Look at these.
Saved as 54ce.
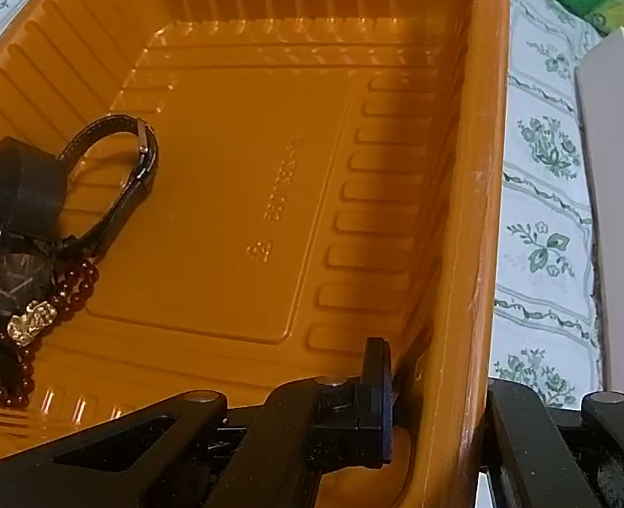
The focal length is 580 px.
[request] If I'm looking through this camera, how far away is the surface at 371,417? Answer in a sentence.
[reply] Along the camera's viewing axis, the surface at 371,417 is 9.6 centimetres out.
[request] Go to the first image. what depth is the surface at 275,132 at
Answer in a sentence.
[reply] The range from the camera to the surface at 275,132 is 23.6 centimetres.
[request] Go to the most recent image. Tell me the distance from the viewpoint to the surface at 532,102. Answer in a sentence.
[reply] In camera coordinates, the surface at 532,102 has a depth of 37.6 centimetres.
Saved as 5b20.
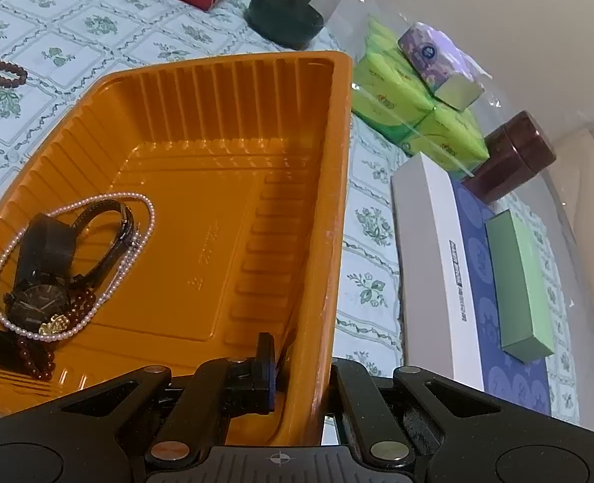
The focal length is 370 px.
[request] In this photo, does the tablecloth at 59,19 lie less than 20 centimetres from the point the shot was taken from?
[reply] No
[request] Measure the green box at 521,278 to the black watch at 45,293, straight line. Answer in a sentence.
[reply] The green box at 521,278 and the black watch at 45,293 are 45.7 centimetres apart.
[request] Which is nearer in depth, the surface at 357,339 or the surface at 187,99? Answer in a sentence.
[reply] In the depth comparison of the surface at 357,339 and the surface at 187,99, the closer one is the surface at 187,99.
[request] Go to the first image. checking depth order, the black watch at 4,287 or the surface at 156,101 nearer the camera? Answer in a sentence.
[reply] Comparing how far the black watch at 4,287 and the surface at 156,101 are from the camera, the nearer is the black watch at 4,287.
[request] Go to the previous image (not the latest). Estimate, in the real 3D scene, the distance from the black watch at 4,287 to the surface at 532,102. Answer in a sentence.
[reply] A straight line from the black watch at 4,287 to the surface at 532,102 would be 33.9 centimetres long.
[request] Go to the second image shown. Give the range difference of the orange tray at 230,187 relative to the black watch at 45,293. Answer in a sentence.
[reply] Depth-wise, the orange tray at 230,187 exceeds the black watch at 45,293 by 7.4 centimetres.
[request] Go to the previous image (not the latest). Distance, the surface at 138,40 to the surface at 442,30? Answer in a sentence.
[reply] Between the surface at 138,40 and the surface at 442,30, the distance is 15.1 centimetres.
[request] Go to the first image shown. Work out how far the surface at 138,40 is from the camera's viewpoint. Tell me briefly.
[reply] The depth of the surface at 138,40 is 28.0 centimetres.
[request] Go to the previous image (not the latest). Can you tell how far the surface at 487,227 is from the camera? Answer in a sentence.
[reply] The picture puts the surface at 487,227 at a depth of 11.7 centimetres.
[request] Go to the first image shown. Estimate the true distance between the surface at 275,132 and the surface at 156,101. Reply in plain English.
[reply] Straight-line distance, the surface at 275,132 to the surface at 156,101: 6.6 centimetres.
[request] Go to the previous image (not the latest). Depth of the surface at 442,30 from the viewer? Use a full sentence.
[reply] The distance from the camera to the surface at 442,30 comes out to 24.7 centimetres.
